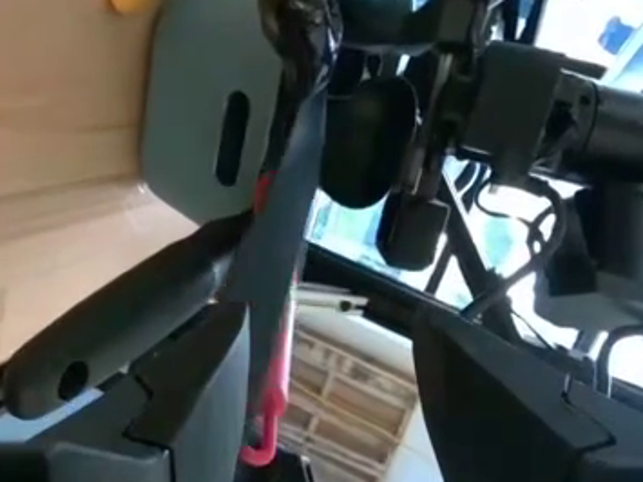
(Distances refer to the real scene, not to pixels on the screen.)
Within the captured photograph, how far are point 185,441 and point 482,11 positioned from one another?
282 millimetres

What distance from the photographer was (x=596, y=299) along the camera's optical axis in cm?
29.2

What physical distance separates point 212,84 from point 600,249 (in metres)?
0.203

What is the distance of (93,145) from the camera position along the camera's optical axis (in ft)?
0.901

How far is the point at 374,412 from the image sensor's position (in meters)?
3.254

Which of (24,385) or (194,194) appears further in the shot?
(194,194)

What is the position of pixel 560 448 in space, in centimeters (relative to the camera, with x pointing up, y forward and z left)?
(-2.1, 6.3, -2.5)

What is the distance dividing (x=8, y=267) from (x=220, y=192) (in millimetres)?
103

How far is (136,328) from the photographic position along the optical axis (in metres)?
0.161

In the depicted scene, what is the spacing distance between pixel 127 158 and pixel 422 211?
15.8 cm

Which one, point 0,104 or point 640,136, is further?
point 640,136

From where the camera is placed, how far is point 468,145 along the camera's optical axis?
27.5 centimetres

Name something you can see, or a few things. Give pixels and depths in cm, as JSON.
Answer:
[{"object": "grey-blue tray", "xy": [183, 131], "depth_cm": 28.6}]

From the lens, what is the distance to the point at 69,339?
0.486 feet

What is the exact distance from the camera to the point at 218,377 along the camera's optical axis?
0.249 ft

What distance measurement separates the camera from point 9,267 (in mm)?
254

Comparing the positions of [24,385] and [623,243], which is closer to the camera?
[24,385]

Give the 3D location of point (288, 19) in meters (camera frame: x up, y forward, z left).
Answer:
(0.077, 0.202, 0.012)
